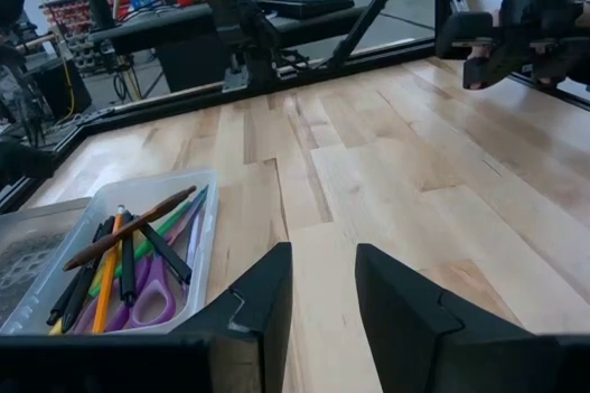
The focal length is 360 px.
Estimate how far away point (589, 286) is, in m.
0.236
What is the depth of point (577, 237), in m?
0.273
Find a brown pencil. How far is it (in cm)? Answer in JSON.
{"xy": [94, 251], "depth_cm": 32.4}
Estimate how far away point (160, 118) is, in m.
0.707
